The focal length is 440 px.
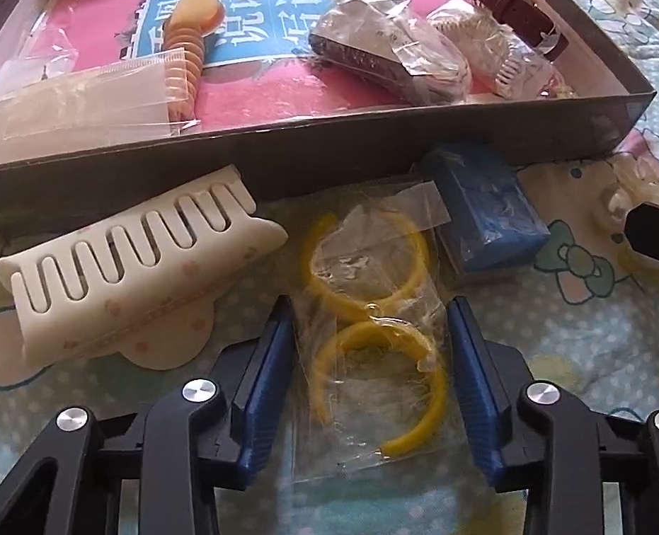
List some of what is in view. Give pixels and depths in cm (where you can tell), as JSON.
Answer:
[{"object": "patterned bedsheet", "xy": [616, 533]}, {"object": "white toothed hair clip", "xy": [136, 272], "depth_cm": 9.4}, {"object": "orange spiral hair tie", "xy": [190, 45]}, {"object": "shallow dark-walled tray", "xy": [257, 158], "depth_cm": 11.9}, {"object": "small blue box", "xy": [485, 215], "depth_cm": 12.0}]

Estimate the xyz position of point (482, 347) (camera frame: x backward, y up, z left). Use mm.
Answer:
(-96, -19, -35)

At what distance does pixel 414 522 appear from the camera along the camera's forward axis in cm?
9.7

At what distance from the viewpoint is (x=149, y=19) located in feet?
0.603

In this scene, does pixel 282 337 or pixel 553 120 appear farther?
pixel 553 120

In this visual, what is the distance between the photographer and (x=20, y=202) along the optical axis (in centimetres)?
11.0

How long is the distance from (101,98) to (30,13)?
0.143 meters

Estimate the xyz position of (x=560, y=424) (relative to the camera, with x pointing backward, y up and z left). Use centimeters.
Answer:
(-6.9, -3.0, -4.1)

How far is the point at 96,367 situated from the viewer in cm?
11.0

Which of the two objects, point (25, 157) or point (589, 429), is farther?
point (25, 157)

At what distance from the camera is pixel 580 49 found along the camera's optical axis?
17.5 cm

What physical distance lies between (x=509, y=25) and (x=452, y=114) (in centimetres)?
7.5

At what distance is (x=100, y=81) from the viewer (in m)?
0.127

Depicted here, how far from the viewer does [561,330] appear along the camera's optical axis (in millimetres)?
127

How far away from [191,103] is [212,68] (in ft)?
0.110

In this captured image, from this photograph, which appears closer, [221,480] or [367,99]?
[221,480]

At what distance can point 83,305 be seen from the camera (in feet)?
0.282

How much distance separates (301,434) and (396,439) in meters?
0.024
